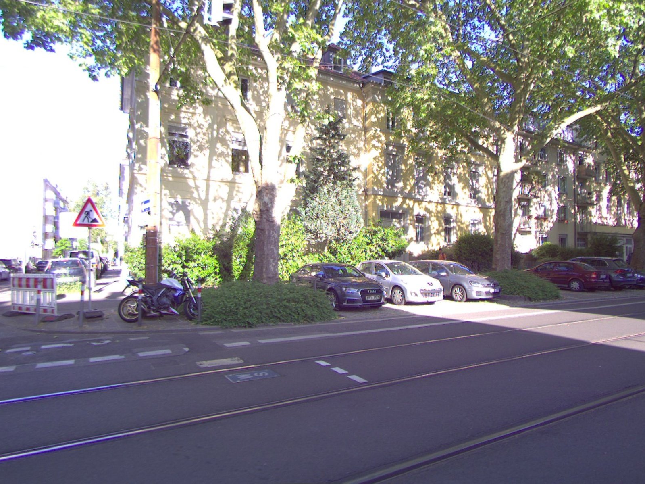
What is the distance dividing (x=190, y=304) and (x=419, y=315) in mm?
5829

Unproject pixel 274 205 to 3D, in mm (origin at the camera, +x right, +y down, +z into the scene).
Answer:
(-1382, -994, 11281)

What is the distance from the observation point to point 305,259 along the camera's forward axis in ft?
68.2

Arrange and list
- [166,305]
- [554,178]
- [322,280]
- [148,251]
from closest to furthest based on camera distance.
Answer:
[166,305]
[148,251]
[322,280]
[554,178]

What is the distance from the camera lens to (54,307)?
11234 millimetres

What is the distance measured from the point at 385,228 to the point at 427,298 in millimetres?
9428

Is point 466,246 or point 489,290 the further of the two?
point 466,246

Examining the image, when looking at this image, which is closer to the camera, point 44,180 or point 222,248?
point 222,248

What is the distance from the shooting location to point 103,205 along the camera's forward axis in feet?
197

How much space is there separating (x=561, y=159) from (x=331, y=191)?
3221cm

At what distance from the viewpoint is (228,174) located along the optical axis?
21903 millimetres

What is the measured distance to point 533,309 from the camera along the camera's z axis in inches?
461

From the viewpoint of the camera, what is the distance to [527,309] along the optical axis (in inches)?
473

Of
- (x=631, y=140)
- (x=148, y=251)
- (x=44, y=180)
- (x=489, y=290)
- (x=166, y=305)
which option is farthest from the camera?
(x=44, y=180)

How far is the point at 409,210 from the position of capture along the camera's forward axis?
28542 millimetres

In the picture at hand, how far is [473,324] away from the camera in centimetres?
889

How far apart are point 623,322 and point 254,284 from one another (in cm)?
882

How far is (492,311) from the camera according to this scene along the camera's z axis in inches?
455

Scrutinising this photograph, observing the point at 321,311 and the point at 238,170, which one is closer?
the point at 321,311

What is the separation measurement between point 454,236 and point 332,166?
15.6 meters

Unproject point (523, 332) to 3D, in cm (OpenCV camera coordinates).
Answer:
(391, 169, 795)

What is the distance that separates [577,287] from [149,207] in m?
20.3

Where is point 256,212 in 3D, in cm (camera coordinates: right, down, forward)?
(-184, -79, 1098)
